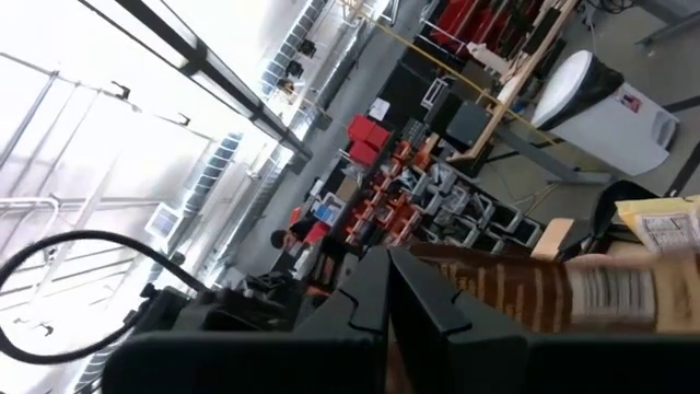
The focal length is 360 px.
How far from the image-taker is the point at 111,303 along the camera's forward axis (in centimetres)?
383.7

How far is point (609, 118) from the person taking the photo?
170.2cm

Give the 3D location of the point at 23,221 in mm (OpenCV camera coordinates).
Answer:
(-2362, 160, 2525)

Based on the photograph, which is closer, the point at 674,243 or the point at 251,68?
the point at 674,243

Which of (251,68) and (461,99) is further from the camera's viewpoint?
(251,68)

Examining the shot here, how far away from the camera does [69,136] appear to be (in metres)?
2.504

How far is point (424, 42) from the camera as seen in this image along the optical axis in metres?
4.552

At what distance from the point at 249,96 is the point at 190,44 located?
3.155 feet

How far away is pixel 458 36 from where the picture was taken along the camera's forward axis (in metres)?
4.407

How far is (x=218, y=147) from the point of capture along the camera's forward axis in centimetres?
389.7

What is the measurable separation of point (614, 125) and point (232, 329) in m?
2.063

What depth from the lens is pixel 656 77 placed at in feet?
7.056

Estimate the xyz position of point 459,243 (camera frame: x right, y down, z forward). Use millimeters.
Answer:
(649, 265, 2122)

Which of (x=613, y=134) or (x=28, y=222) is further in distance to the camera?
(x=28, y=222)

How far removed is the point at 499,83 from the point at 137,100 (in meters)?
2.751

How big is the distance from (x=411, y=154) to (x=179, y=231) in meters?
3.050

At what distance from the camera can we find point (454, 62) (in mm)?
4474

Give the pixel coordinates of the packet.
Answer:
(547, 290)
